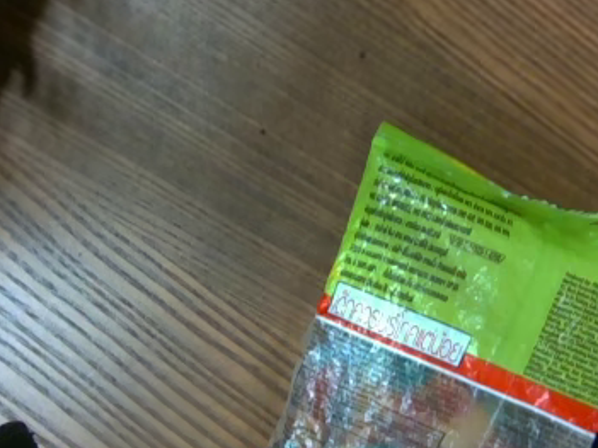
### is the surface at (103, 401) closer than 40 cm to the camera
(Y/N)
Y

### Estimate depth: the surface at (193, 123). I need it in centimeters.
Approximately 21.2 cm.

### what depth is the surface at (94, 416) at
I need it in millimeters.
That's 227 mm.

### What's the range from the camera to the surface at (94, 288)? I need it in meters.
Estimated at 0.221 m.

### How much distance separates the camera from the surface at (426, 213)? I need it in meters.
Depth: 0.190 m.

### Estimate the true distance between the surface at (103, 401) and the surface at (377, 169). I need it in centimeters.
Close to 14.5 cm.

